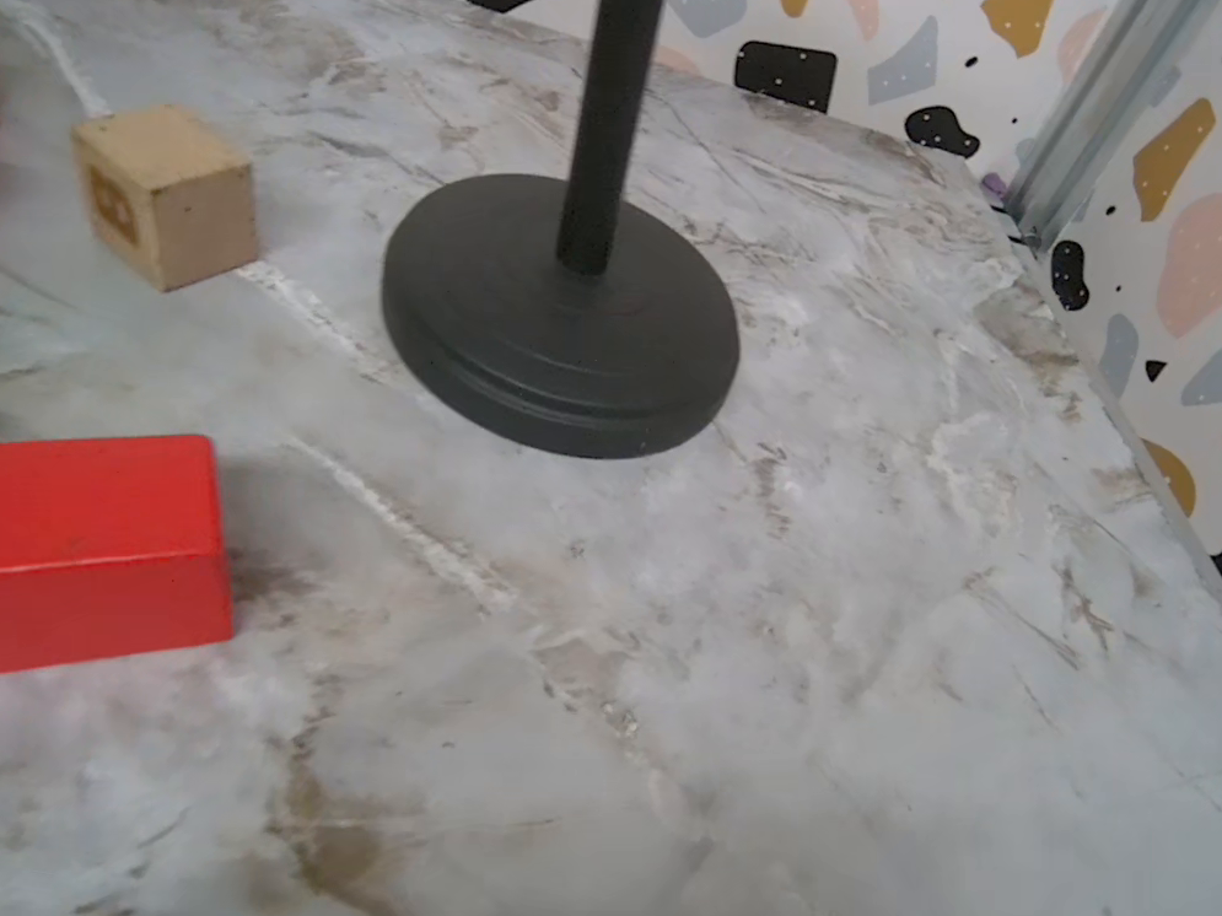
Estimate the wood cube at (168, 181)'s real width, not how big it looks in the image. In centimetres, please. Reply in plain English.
The wood cube at (168, 181) has a width of 4.3 cm.
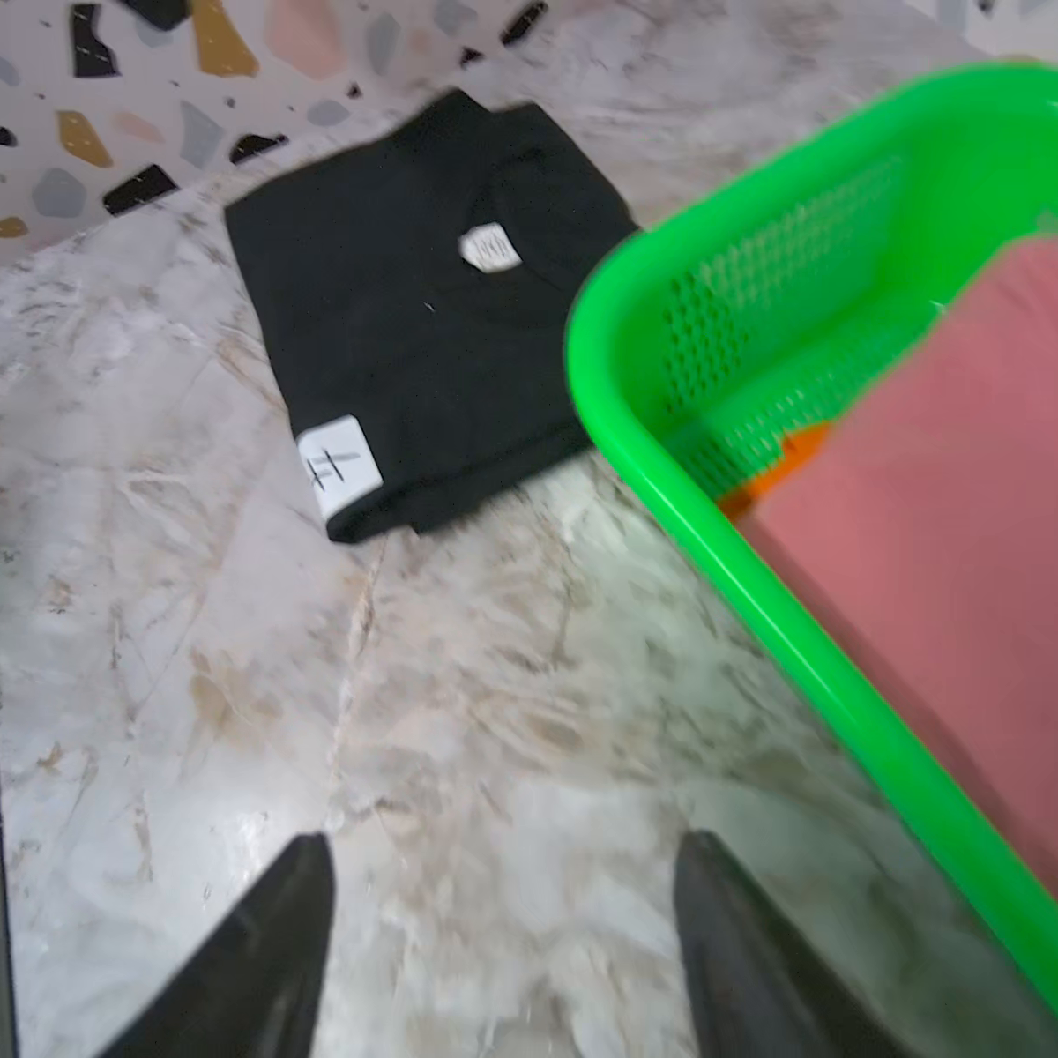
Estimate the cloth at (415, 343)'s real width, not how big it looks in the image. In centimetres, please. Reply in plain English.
The cloth at (415, 343) has a width of 23.3 cm.
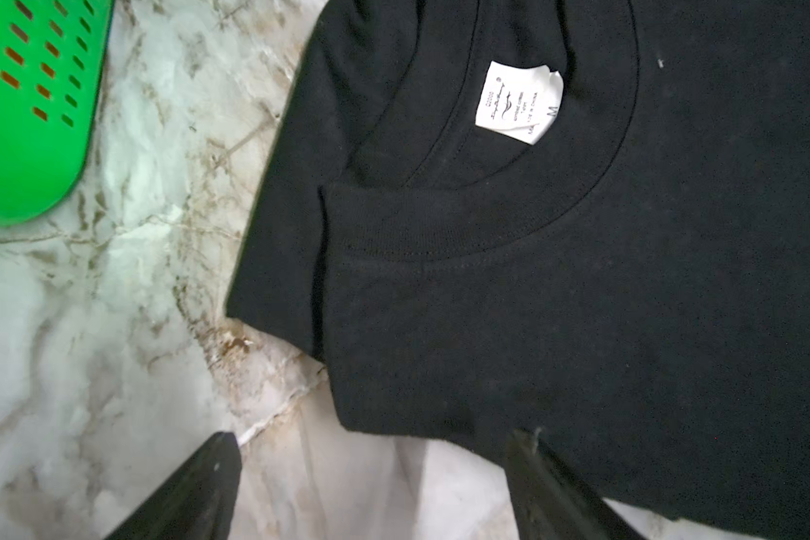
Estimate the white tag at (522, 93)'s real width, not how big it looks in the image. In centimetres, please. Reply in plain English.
The white tag at (522, 93) has a width of 3.4 cm.
